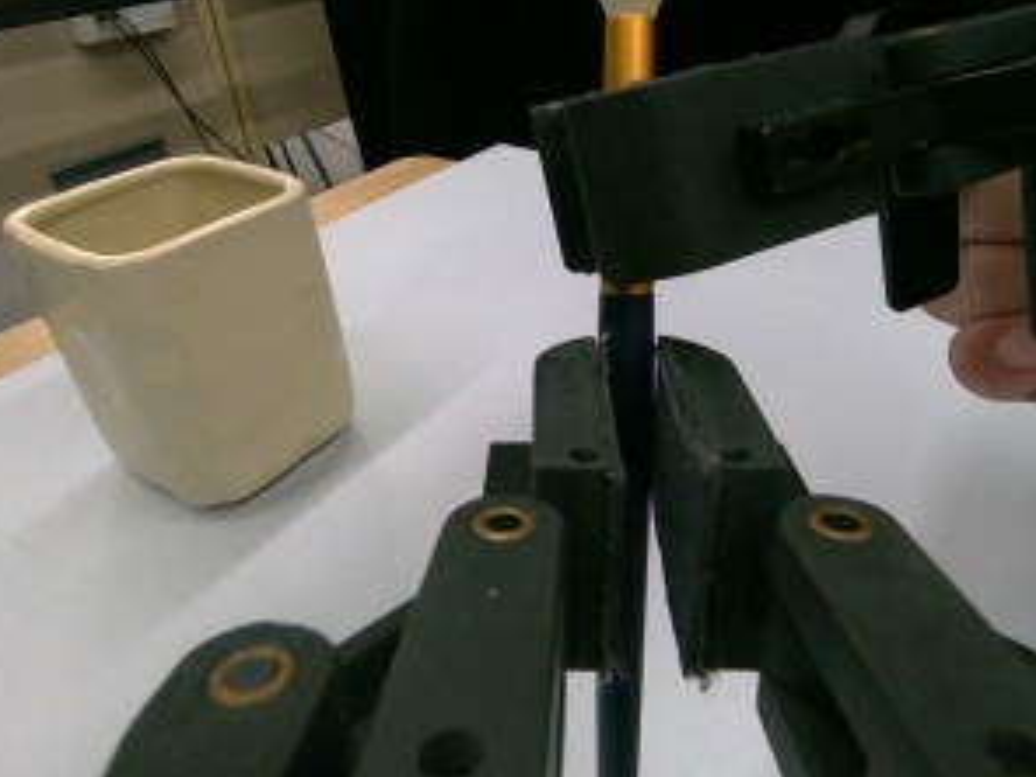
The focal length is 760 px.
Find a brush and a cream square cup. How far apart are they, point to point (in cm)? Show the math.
Brush: pixel (624, 320), depth ~ 9.2 cm
Cream square cup: pixel (166, 253), depth ~ 22.9 cm
Offset across the image ~ 12.8 cm
Depth offset = 22.9 - 9.2 = 13.7 cm
Straight-line distance = sqrt(offset across the image**2 + depth offset**2) = sqrt(12.8**2 + 13.7**2) = 18.7 cm
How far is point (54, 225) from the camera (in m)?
0.266
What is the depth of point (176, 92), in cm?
138.9
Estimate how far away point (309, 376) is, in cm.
29.0
